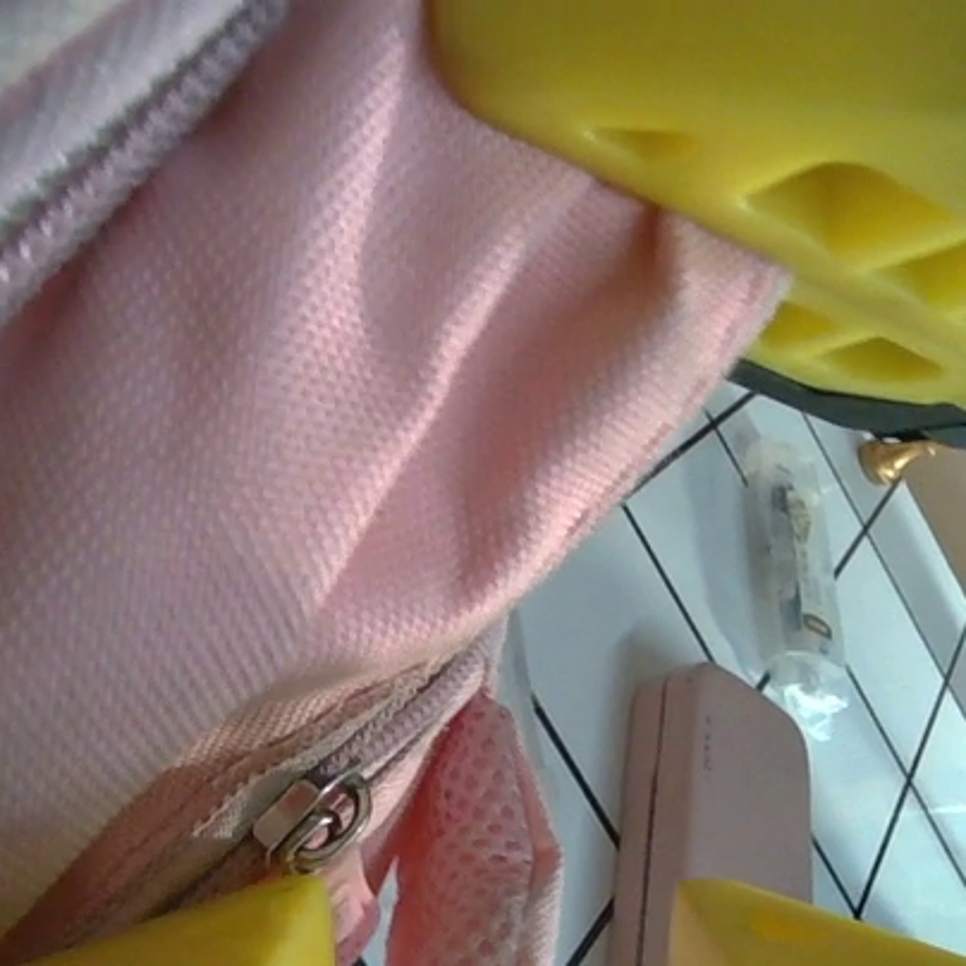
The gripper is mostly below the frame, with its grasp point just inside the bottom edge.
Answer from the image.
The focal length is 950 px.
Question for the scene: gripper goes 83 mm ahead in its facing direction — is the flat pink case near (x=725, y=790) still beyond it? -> Yep
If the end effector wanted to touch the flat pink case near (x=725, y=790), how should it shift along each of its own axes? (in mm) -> Right: 76 mm, down: 125 mm, forward: 176 mm
